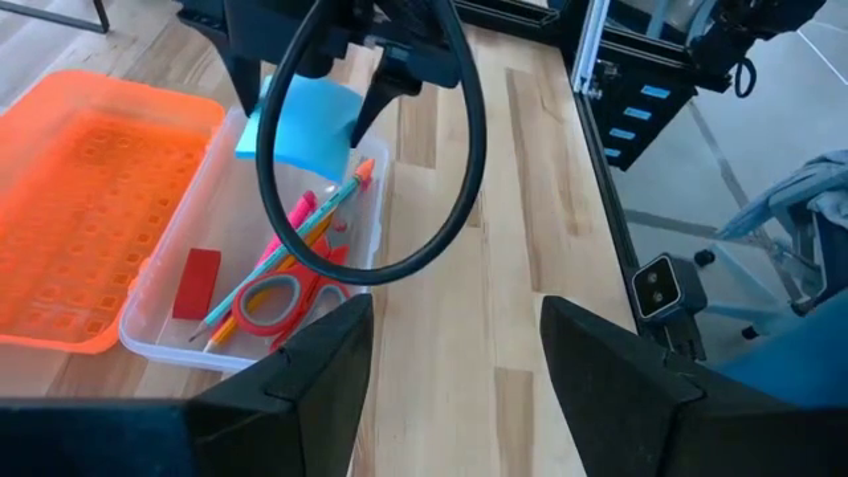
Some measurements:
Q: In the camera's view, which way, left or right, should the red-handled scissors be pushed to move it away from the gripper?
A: Left.
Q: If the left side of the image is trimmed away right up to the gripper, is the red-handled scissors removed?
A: Yes.
